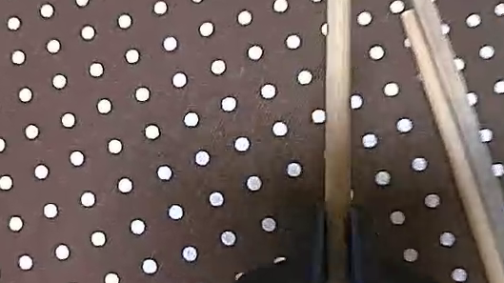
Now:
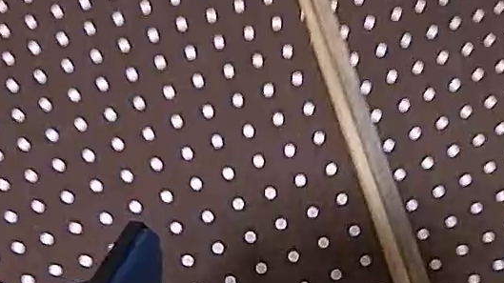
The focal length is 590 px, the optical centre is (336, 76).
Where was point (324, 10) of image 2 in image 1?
[437, 37]
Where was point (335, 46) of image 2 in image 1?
[452, 85]
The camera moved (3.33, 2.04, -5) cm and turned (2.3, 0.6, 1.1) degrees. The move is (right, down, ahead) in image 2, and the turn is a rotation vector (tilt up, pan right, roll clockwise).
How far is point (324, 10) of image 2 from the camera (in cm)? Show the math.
In image 1: (437, 37)
Lens distortion: small
Corrected for the turn = (437, 37) rotated by (-2.3, -0.6, -1.1) degrees = (430, 59)
Parallax in x = 430 - 324 = 106 px
Pixels from centre = 430 - 336 = 94 px
Depth = (focal length * move right - pixels from centre * move ahead) / parallax = (590 * 3.33 - 94 * (-5)) / 106 = (1964.7 - (-470)) / 106 = 2434.7 / 106 = 23.0 cm
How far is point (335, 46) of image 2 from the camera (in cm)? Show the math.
In image 1: (452, 85)
Lens distortion: small
Corrected for the turn = (452, 85) rotated by (-2.3, -0.6, -1.1) degrees = (446, 107)
Parallax in x = 446 - 335 = 111 px
Pixels from centre = 446 - 336 = 110 px
Depth = (focal length * move right - pixels from centre * move ahead) / parallax = (590 * 3.33 - 110 * (-5)) / 111 = (1964.7 - (-550)) / 111 = 2514.7 / 111 = 22.7 cm
